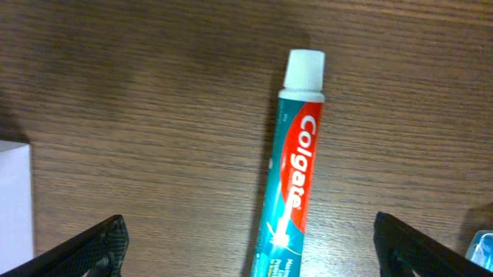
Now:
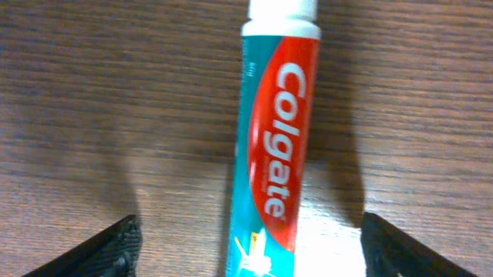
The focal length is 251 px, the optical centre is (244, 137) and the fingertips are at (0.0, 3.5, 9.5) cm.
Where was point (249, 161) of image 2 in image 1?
[281, 171]
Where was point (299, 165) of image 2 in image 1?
[310, 174]
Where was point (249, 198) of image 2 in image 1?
[278, 194]
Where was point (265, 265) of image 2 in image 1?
[285, 240]
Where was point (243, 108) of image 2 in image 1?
[277, 139]
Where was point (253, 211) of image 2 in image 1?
[281, 203]
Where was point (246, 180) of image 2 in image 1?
[277, 183]
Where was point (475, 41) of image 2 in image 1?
[415, 102]
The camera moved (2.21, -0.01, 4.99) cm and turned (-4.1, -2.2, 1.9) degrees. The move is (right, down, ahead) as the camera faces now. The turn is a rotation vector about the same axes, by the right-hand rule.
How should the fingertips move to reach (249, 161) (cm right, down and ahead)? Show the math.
In image 1: (281, 171)
Lens distortion: small
With the camera's turn undone = (281, 171) rotated by (4.1, 2.2, -1.9) degrees = (291, 152)
Shift in x = 291 - 249 = 42 px
Pixels from centre = 291 - 244 = 47 px
Depth = (focal length * move right - pixels from centre * move ahead) / shift = (251 * 2.21 - 47 * 4.99) / 42 = (554.71 - 234.53) / 42 = 320.18 / 42 = 7.6 cm
Right of the camera = (x - centre x) * depth / focal length = (249 - 244) * 7.6 / 251 = 0.2 cm
Down from the camera = (y - centre y) * depth / focal length = (161 - 137) * 7.6 / 251 = 0.7 cm
From the fingertips = (right, down, depth) - fingertips = (0.2, 0.7, 7.6) - (0.0, 3.5, 9.5) = (0.2, -2.8, -1.9) cm
Between the fingers? no
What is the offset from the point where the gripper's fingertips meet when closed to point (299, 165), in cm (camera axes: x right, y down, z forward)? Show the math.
In image 1: (310, 174)
Lens distortion: small
With the camera's turn undone = (310, 174) rotated by (4.1, 2.2, -1.9) degrees = (321, 154)
Shift in x = 321 - 299 = 22 px
Pixels from centre = 321 - 244 = 77 px
Depth = (focal length * move right - pixels from centre * move ahead) / shift = (251 * 2.21 - 77 * 4.99) / 22 = (554.71 - 384.23) / 22 = 170.48 / 22 = 7.7 cm
Right of the camera = (x - centre x) * depth / focal length = (299 - 244) * 7.7 / 251 = 1.7 cm
Down from the camera = (y - centre y) * depth / focal length = (165 - 137) * 7.7 / 251 = 0.9 cm
From the fingertips = (right, down, depth) - fingertips = (1.7, 0.9, 7.7) - (0.0, 3.5, 9.5) = (1.7, -2.6, -1.8) cm
Between the fingers? no
